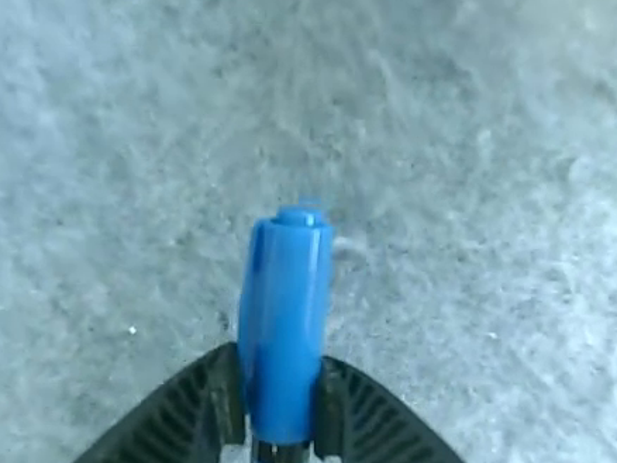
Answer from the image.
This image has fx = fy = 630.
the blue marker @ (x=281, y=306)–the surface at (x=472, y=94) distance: 8.1 cm.
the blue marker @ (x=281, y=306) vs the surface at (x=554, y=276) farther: The surface at (x=554, y=276).
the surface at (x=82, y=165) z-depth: 16.1 cm.
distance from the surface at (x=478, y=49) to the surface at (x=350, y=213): 5.1 cm.
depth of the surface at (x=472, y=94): 15.9 cm.
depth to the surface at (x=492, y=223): 15.9 cm.
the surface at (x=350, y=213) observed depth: 16.0 cm.
